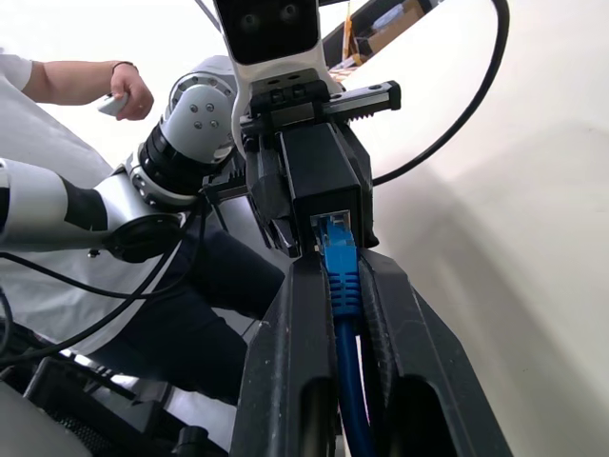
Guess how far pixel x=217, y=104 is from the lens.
24.0 cm

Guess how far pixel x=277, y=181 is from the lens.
12.8 cm

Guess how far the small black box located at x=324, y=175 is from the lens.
11.4 cm

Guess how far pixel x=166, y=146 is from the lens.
27.0 cm

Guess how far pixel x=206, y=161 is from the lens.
26.4 cm

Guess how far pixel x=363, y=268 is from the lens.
8.3 cm

